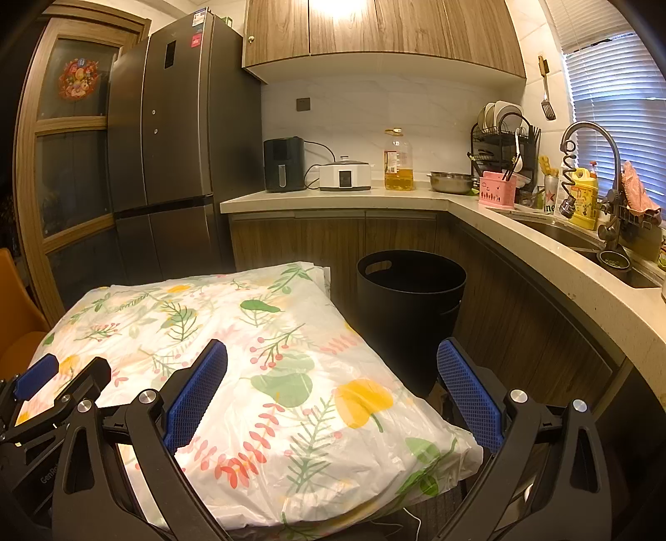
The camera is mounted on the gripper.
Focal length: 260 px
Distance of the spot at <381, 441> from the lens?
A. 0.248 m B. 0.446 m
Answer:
A.
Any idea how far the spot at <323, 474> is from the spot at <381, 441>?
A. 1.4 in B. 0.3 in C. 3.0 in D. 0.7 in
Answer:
C.
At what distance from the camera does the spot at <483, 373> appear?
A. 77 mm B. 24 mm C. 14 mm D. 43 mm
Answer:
A.
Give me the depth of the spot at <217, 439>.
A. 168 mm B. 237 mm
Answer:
B.
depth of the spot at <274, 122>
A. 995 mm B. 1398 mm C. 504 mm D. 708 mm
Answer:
B.
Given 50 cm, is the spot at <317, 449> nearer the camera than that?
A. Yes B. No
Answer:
A.
